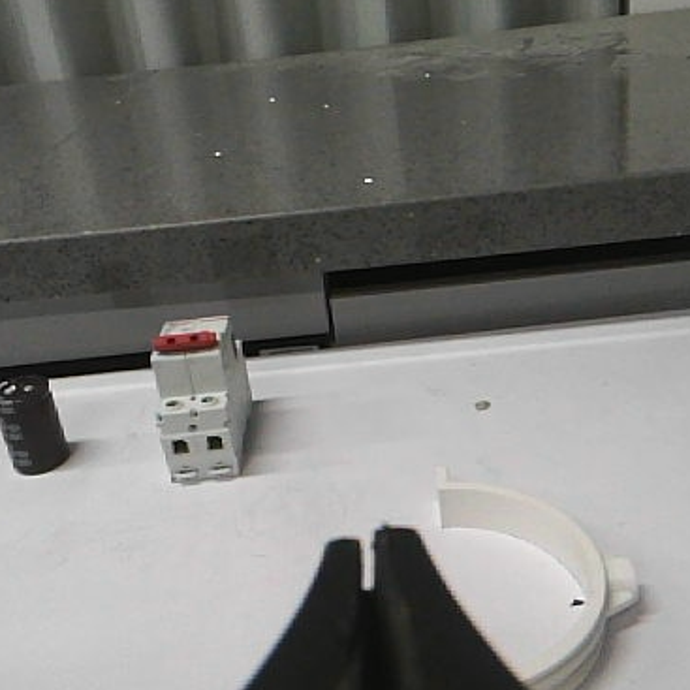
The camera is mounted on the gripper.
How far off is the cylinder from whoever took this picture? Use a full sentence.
The cylinder has a depth from the camera of 489mm.
